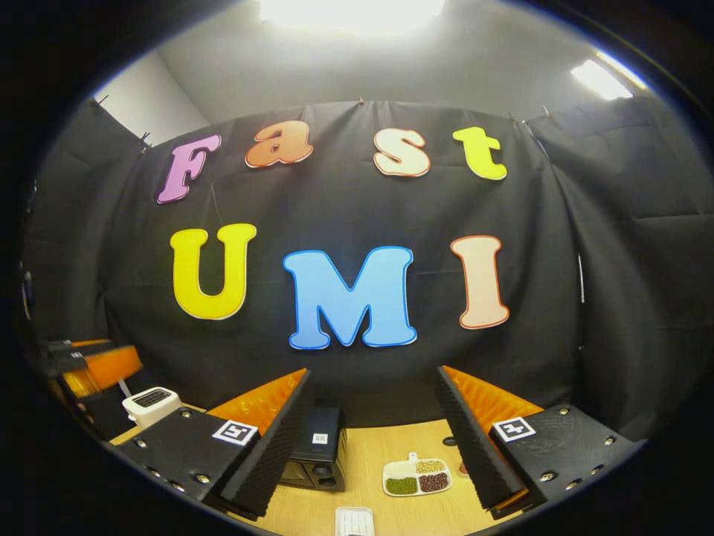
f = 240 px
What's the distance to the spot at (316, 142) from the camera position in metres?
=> The depth of the spot at (316, 142) is 0.653 meters.
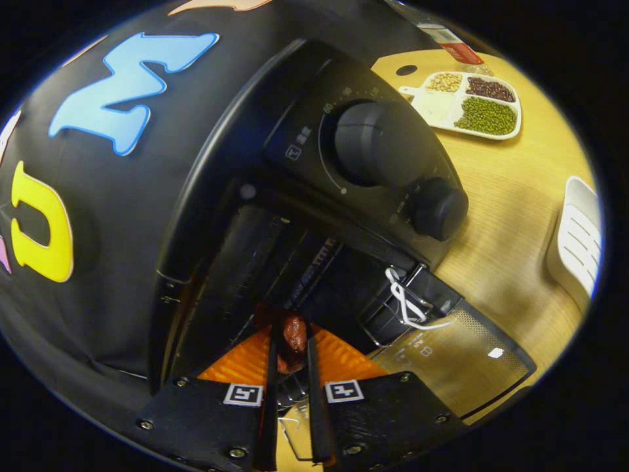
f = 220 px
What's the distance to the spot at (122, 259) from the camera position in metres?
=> The depth of the spot at (122, 259) is 0.279 meters.
